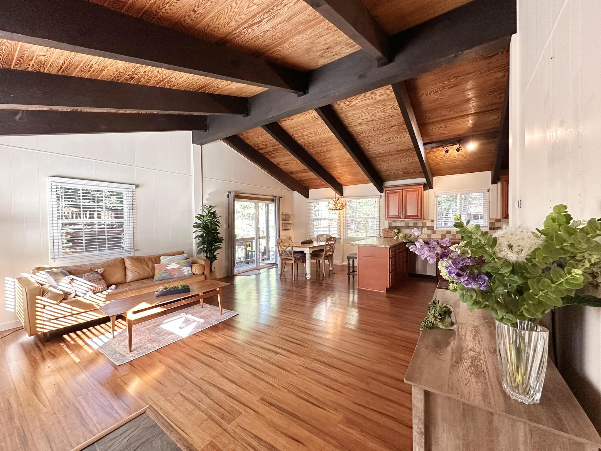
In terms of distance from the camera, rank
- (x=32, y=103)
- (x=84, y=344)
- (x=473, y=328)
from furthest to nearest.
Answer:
(x=84, y=344) → (x=32, y=103) → (x=473, y=328)

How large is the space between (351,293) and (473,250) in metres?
4.05

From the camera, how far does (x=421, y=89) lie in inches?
132

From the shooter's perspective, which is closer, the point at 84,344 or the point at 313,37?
the point at 313,37

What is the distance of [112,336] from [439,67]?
4.91 meters

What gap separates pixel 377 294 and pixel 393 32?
12.8 feet

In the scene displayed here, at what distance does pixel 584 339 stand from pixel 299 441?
158 cm

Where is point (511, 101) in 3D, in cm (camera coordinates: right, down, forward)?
(168, -99, 188)

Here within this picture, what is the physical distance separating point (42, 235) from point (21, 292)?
952mm

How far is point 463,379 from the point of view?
89 cm

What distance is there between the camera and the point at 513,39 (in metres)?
1.89

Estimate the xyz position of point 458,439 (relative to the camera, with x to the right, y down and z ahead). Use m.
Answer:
(0.57, 0.77, 0.85)

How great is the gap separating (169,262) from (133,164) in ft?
6.40

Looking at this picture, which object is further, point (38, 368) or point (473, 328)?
point (38, 368)

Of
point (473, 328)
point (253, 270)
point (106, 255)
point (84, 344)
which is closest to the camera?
point (473, 328)

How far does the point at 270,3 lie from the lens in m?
1.83

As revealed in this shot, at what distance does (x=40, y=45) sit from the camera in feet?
5.40

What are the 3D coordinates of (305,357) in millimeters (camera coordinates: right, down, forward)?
(56, 1362, 2436)

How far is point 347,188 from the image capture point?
24.1ft

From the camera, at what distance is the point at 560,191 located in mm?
872

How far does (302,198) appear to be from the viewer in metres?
8.25

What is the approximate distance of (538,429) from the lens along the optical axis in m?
0.74
